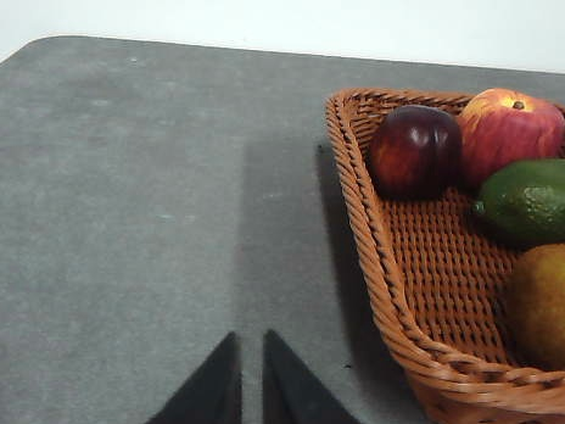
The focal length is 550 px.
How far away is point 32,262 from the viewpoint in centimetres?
31.4

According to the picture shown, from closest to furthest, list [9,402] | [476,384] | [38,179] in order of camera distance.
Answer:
[476,384] < [9,402] < [38,179]

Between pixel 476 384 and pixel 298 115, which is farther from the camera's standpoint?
pixel 298 115

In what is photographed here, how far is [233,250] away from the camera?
345 mm

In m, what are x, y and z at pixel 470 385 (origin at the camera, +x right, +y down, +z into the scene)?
(0.065, 0.060, 0.196)

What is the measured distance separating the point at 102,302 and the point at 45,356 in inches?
1.70

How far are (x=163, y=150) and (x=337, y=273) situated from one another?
194 millimetres

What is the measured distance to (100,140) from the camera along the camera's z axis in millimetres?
453

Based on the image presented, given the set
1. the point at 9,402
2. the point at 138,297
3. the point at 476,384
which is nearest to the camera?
the point at 476,384

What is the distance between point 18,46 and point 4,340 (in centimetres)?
54.5

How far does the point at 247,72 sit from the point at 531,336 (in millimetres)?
459

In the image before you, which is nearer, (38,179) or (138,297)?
(138,297)

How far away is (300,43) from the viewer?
2.315 feet

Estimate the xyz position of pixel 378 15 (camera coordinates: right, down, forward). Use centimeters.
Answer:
(11.7, -24.1, 68.9)

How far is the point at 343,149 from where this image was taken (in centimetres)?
34.4

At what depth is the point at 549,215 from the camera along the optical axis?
33.2 cm

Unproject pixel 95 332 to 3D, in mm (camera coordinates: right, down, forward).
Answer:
(-94, 61, 274)

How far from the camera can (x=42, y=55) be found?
0.620 m

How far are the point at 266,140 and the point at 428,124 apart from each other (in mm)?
157

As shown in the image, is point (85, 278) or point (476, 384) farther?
point (85, 278)

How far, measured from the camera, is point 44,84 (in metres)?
0.544

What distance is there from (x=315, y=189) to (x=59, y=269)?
19.4cm

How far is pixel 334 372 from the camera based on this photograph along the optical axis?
0.269 meters
